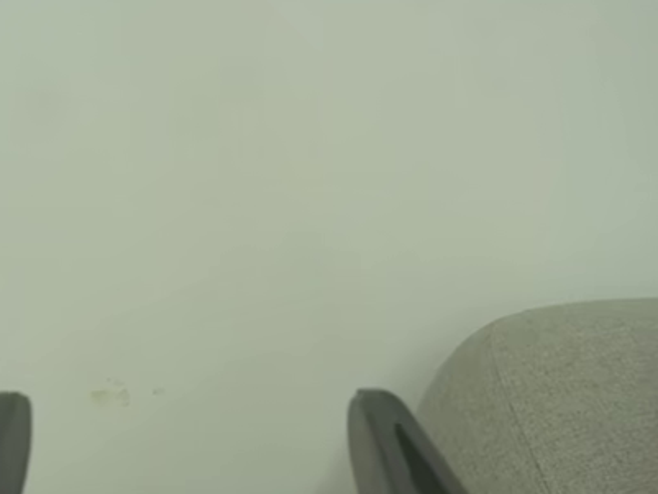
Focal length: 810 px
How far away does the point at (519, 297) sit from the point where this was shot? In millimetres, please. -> I'd estimate 601 mm.
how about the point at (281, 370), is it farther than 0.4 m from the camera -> yep
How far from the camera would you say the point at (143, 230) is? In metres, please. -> I'd estimate 0.58 m.
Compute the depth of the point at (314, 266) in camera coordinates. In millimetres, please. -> It's 594 mm away.
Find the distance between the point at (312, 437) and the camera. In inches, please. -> It's about 25 in away.
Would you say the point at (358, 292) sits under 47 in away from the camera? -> yep
